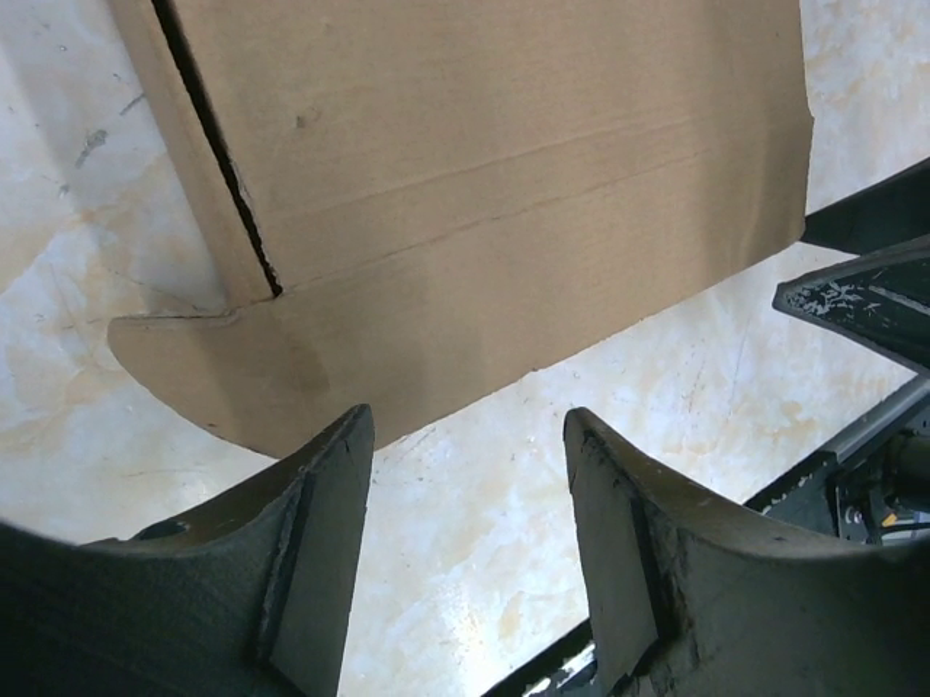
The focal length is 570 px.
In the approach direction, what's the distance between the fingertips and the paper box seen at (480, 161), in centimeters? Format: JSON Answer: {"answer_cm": 7.1}
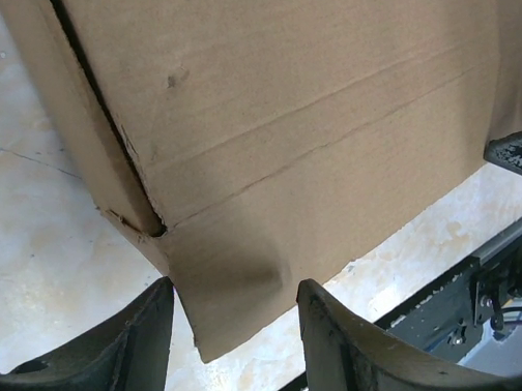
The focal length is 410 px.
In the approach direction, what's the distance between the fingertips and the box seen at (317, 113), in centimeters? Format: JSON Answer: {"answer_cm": 4.7}
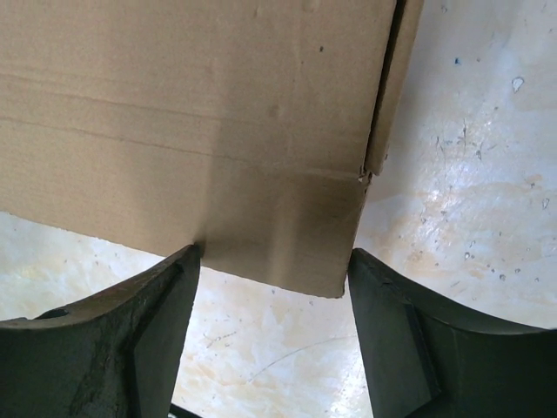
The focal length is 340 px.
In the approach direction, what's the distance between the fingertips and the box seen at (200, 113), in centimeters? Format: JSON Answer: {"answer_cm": 2.4}
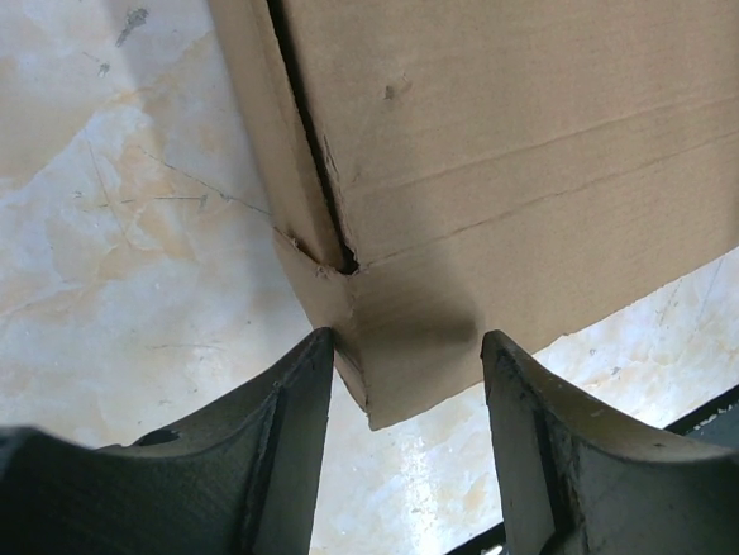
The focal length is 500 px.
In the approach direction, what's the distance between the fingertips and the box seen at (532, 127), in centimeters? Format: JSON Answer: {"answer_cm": 4.8}
